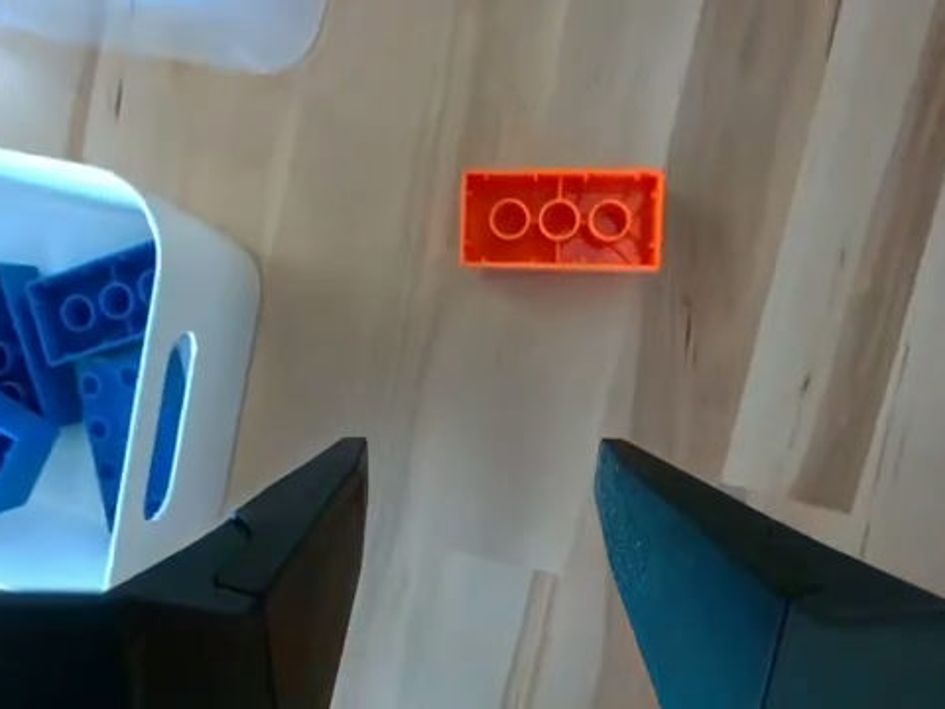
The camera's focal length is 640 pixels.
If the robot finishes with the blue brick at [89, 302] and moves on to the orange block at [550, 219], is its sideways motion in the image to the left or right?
right
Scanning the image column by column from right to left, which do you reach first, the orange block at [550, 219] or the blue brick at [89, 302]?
the orange block
